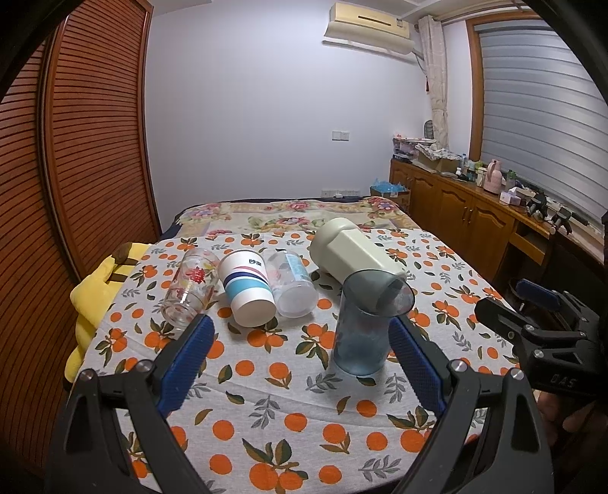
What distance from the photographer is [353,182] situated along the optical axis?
2338 millimetres

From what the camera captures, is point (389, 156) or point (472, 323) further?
point (389, 156)

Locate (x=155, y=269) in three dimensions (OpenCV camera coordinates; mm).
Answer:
(-272, 31, 372)

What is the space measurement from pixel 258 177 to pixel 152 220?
4.054 feet

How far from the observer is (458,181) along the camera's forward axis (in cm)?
146.1

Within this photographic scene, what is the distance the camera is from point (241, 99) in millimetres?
1739

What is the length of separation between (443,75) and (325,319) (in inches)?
99.46

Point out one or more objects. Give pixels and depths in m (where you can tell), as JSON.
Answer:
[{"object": "floral bedspread", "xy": [288, 216], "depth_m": 1.308}, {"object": "air conditioner", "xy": [366, 25]}, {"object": "pink jug", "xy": [493, 179], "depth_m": 1.169}, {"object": "curtain", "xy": [436, 87], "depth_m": 1.558}, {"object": "wooden cabinet", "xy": [472, 220], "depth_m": 1.288}, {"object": "wardrobe", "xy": [76, 151]}]

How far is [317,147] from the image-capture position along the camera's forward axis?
82.56 inches

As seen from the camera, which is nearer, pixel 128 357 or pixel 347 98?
pixel 128 357

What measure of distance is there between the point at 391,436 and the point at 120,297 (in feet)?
1.373

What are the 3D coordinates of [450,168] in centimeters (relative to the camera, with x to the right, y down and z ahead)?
(124.3, -70.7, 157.5)

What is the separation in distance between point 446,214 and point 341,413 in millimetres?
1799

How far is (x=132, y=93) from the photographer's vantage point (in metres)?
0.727

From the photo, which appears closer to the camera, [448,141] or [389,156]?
[448,141]

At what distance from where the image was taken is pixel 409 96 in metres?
1.904

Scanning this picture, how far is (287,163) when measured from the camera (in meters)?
2.135

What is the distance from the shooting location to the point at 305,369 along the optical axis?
0.755ft
